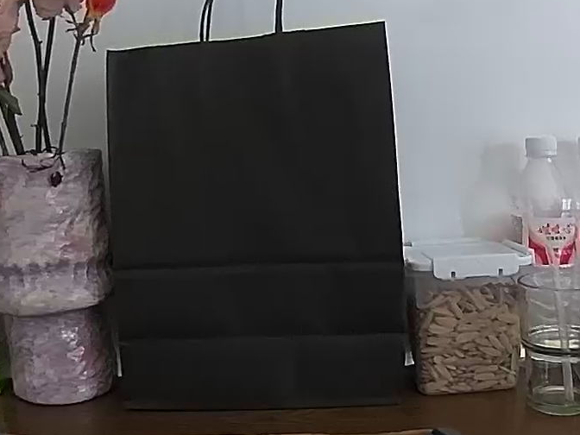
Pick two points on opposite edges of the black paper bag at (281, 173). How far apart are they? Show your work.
Real span: about 24.6 cm
Edges: (110, 178), (396, 170)
Apparent span = sqrt((396 - 110)^2 + (178 - 170)^2) = 286 px
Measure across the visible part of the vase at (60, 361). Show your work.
Real span: about 9.0 cm
Edges: (56, 313), (65, 404)
Apparent span = sqrt((65 - 56)^2 + (404 - 313)^2) = 91 px
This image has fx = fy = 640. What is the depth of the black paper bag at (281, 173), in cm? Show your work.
Distance = focal length * real span / apparent span = 640 * 24.6 / 286 = 55.0 cm
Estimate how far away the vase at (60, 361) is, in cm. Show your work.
Distance = focal length * real span / apparent span = 640 * 9.0 / 91 = 63.3 cm
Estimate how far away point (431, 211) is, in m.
0.623
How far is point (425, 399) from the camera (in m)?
0.545
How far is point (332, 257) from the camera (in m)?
0.532
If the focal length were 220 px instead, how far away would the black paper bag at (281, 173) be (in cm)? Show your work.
Distance = focal length * real span / apparent span = 220 * 24.6 / 286 = 18.9 cm
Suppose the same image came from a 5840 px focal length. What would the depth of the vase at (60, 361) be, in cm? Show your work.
Distance = focal length * real span / apparent span = 5840 * 9.0 / 91 = 577.6 cm
